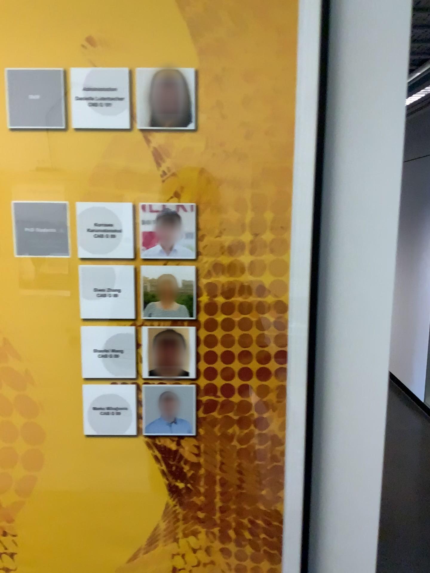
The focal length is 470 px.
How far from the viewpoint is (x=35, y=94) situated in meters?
0.62

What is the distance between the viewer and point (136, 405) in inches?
26.8

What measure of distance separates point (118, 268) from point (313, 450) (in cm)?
39

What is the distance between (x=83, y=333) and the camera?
2.19ft

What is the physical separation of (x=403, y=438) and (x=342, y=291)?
319cm

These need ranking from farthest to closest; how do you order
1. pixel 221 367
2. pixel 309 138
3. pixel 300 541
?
1. pixel 300 541
2. pixel 221 367
3. pixel 309 138

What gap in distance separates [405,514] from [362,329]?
248cm

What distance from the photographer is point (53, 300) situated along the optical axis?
66 cm

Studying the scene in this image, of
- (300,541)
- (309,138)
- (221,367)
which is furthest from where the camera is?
(300,541)

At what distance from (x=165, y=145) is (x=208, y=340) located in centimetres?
27

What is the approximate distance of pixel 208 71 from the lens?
0.62 metres

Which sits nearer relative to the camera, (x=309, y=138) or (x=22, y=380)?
(x=309, y=138)

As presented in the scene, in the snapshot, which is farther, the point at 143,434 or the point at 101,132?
the point at 143,434

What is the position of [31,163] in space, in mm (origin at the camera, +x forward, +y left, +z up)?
(636, 245, 157)

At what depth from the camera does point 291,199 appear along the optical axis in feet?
2.08

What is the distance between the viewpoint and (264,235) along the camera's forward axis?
644mm

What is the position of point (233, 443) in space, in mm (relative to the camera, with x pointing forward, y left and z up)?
(687, -27, -236)

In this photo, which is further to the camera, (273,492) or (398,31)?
(273,492)

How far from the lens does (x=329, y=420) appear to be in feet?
2.31

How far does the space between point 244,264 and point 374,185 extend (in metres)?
0.21

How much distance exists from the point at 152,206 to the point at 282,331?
0.82 feet

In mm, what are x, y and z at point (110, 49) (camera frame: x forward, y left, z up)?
(612, 134, 298)

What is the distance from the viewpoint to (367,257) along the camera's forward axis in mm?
666
